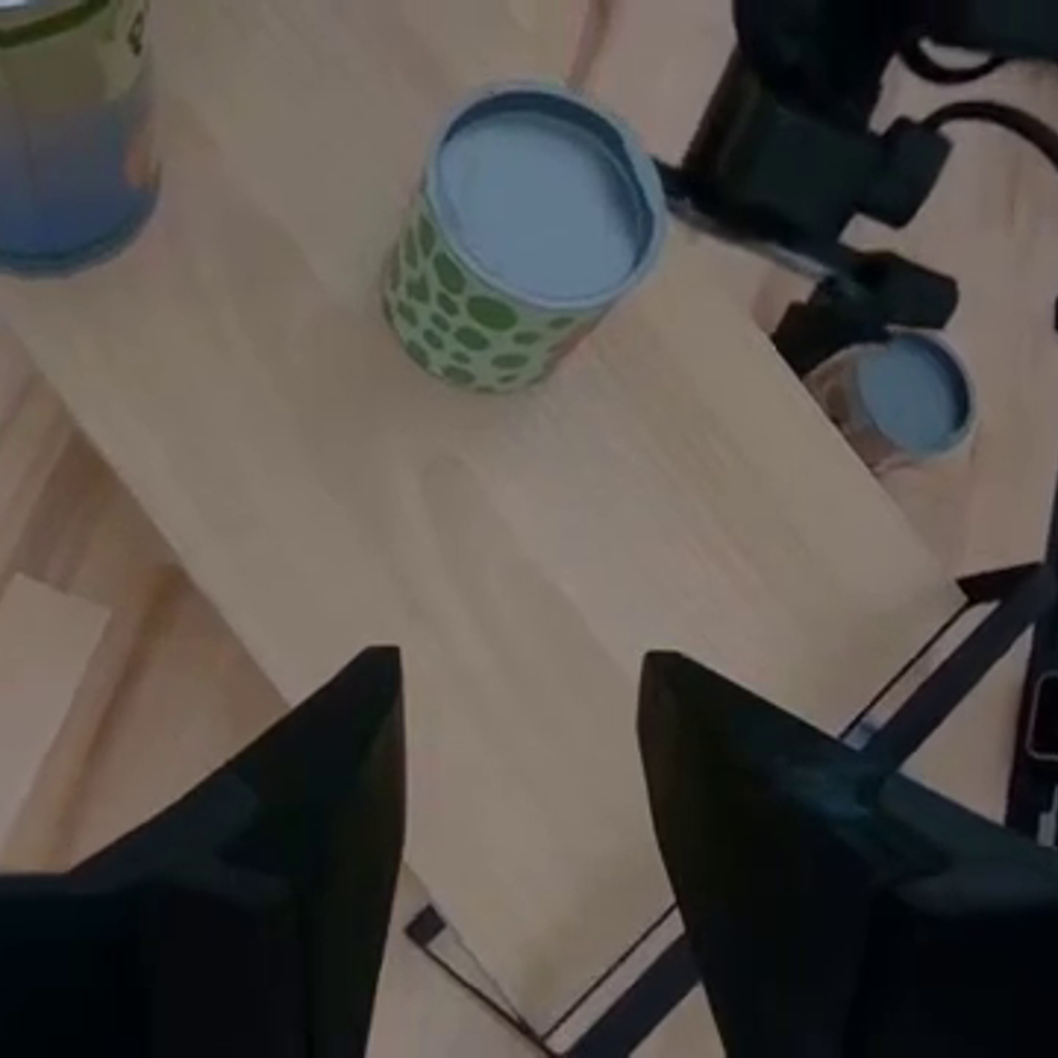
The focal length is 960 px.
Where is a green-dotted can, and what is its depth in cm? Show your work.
Pixel: (527, 248)
Opposite edges: (405, 345), (618, 123)
Span in pixels = sqrt((618 - 405)^2 + (345 - 123)^2) = 308 px
Actual span: about 8.3 cm
Distance from the camera = focal length * actual span / span in pixels = 960 * 8.3 / 308 = 25.9 cm
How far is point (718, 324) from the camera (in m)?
0.314
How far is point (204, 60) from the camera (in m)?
0.288
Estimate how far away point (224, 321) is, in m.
0.270
